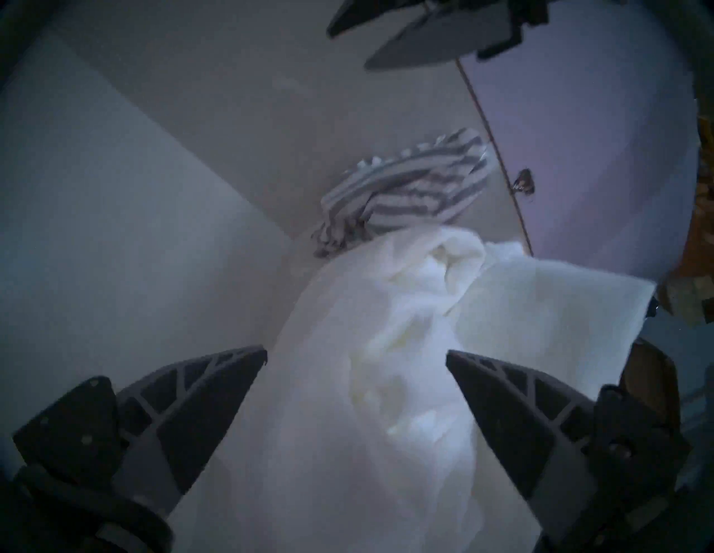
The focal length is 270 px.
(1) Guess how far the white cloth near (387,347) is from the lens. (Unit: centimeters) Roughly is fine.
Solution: It's about 22 centimeters away.
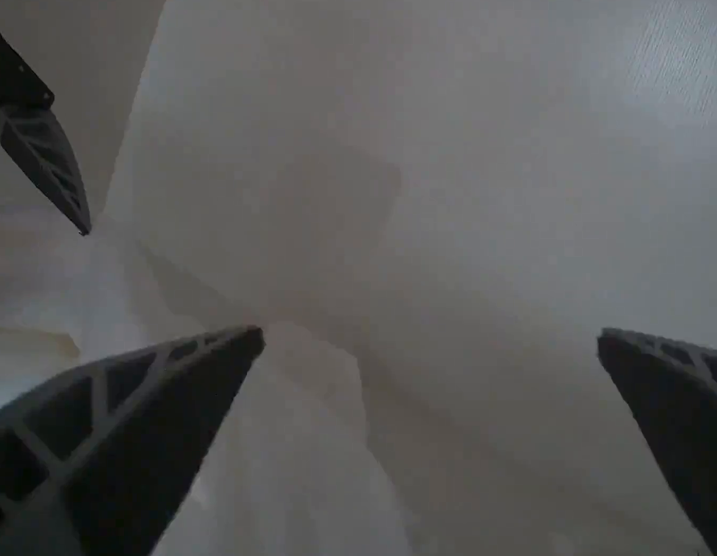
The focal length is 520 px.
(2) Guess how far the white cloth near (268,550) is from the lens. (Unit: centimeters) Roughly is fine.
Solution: It's about 37 centimeters away.
